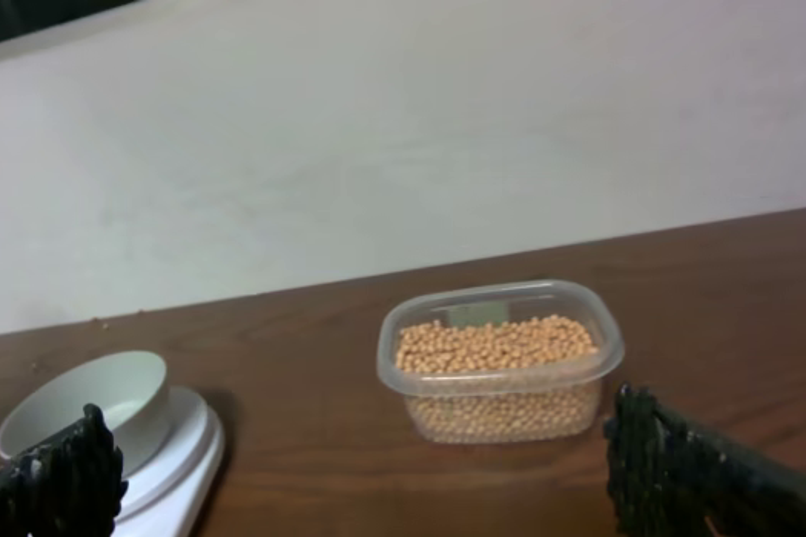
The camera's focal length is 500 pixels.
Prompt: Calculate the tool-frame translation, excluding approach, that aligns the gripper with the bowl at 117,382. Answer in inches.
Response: left by 7.7 inches, then down by 7.2 inches

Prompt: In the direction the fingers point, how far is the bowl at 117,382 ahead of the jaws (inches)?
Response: 10.4 inches

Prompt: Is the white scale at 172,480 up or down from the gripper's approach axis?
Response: down

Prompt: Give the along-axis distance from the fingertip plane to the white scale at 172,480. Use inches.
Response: 7.0 inches

